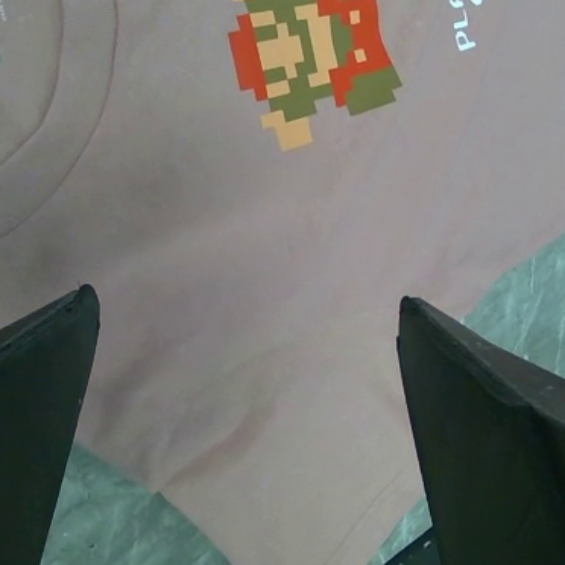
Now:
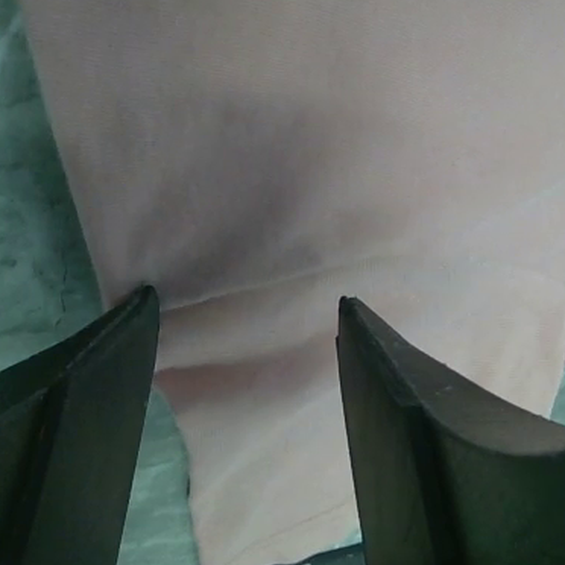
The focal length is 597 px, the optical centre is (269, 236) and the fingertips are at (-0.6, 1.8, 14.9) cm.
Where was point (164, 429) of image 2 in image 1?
[189, 530]
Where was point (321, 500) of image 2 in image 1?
[335, 529]
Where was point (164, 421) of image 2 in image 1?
[185, 525]
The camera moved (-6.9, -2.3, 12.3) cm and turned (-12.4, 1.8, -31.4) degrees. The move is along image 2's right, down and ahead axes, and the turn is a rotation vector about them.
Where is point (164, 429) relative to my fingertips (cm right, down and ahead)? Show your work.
Same point in image 1: (189, 530)
Lens distortion: small
Corrected for the turn = (189, 530) rotated by (12.4, -1.8, 31.4) degrees = (76, 308)
Disparity in y = 308 - 429 = -121 px
Pixels from centre = 308 - 236 = 72 px
Depth = (focal length * move down - pixels from centre * move ahead) / disparity = (597 * (-2.3) - 72 * 12.3) / (-121) = (-1373.1 - 885.6) / (-121) = -2258.7 / (-121) = 18.7 cm
Right of the camera = (x - centre x) * depth / focal length = (164 - 269) * 18.7 / 597 = -3.3 cm
Down from the camera = (y - centre y) * depth / focal length = (429 - 236) * 18.7 / 597 = 6.0 cm
From the fingertips = (right, down, depth) - fingertips = (-3.3, 6.0, 18.7) - (-0.6, 1.8, 14.9) = (-2.7, 4.2, 3.8) cm
Between the fingers? no
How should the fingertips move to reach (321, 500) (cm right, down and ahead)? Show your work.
Same point in image 1: (335, 529)
Lens distortion: small
Corrected for the turn = (335, 529) rotated by (12.4, -1.8, 31.4) degrees = (196, 375)
Disparity in x = 196 - 321 = -125 px
Pixels from centre = 196 - 269 = -73 px
Depth = (focal length * move right - pixels from centre * move ahead) / disparity = (597 * (-6.9) - (-73) * 12.3) / (-125) = (-4119.3 - (-897.9)) / (-125) = -3221.4 / (-125) = 25.8 cm
Right of the camera = (x - centre x) * depth / focal length = (321 - 269) * 25.8 / 597 = 2.2 cm
Down from the camera = (y - centre y) * depth / focal length = (500 - 236) * 25.8 / 597 = 11.4 cm
From the fingertips = (right, down, depth) - fingertips = (2.2, 11.4, 25.8) - (-0.6, 1.8, 14.9) = (2.8, 9.6, 10.9) cm
Between the fingers? no
